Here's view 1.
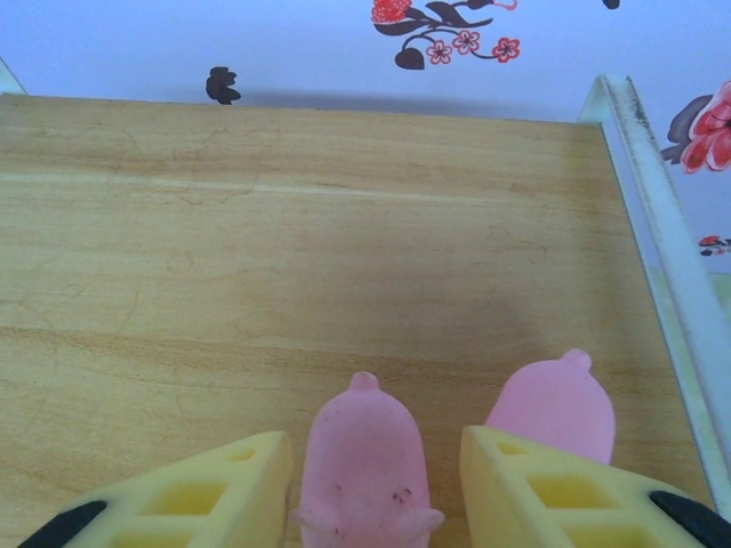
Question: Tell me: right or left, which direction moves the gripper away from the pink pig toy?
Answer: left

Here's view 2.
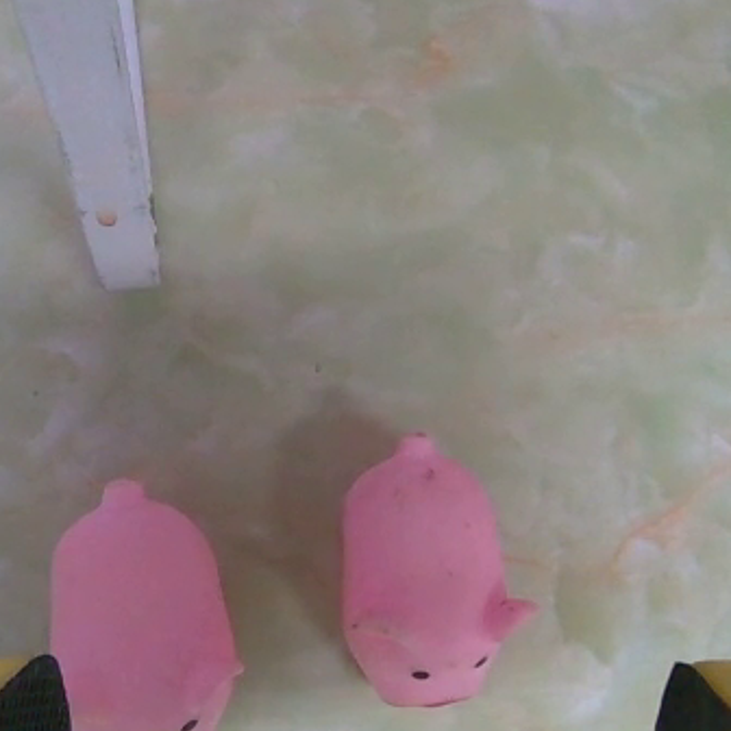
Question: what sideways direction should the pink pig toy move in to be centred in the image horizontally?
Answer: right

